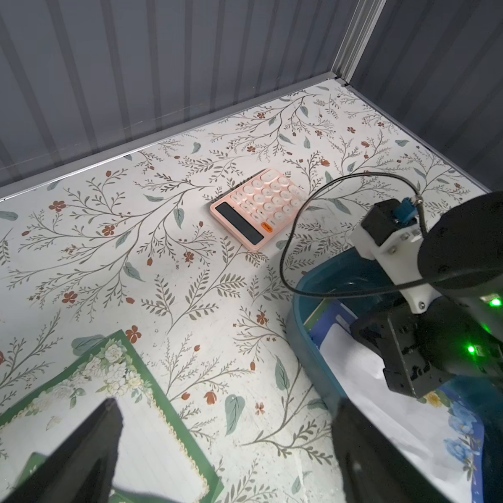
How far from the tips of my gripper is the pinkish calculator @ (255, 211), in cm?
roughly 31.0 cm
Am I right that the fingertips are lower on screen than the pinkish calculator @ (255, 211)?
yes
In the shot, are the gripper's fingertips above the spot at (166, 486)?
yes
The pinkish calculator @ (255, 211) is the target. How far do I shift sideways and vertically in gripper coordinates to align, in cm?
right by 4.1 cm; down by 4.0 cm
